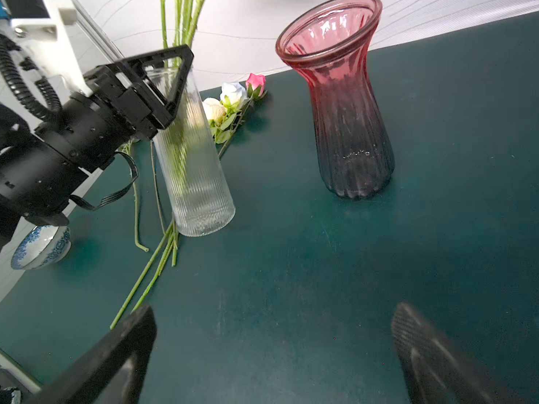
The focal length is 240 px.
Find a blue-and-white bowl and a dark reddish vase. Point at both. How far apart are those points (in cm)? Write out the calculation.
Blue-and-white bowl: pixel (30, 253), depth ≈ 54.5 cm
Dark reddish vase: pixel (314, 36), depth ≈ 27.1 cm
Gap across the image ≈ 65.7 cm
Depth gap = 54.5 − 27.1 = 27.4 cm
Straight-line distance = √(gap across the image² + depth gap²) = √(65.7² + 27.4²) = 71.2 cm
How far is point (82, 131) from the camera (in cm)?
23.0
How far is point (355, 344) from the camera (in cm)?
25.7
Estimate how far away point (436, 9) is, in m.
0.49
